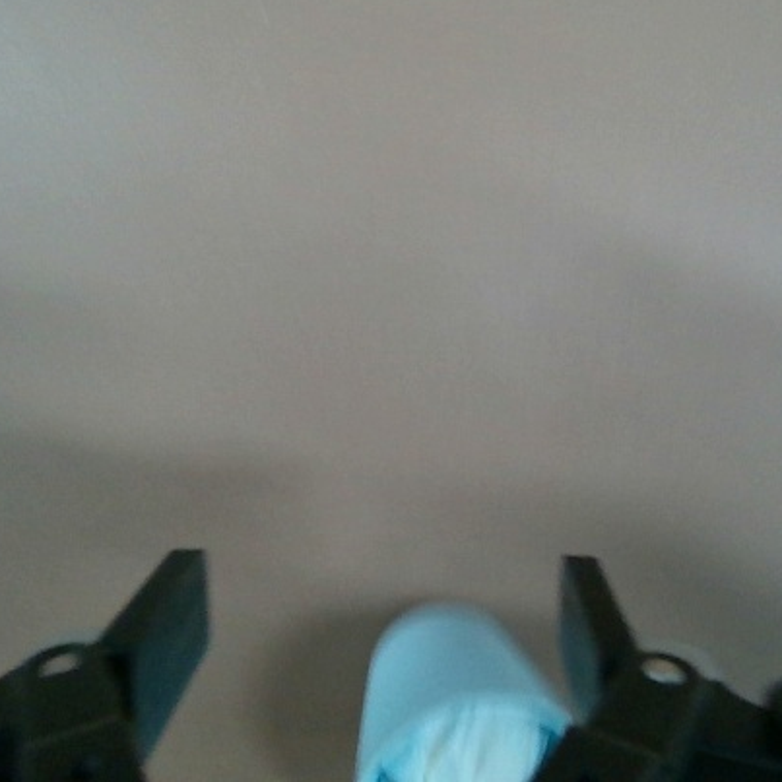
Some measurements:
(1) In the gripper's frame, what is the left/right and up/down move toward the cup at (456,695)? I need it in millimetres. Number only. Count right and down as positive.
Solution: (18, 53)
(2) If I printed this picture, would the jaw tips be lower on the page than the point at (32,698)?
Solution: no
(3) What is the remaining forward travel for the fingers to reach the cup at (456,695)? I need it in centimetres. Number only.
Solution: 5.5
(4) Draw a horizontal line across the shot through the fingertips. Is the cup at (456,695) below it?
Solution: yes
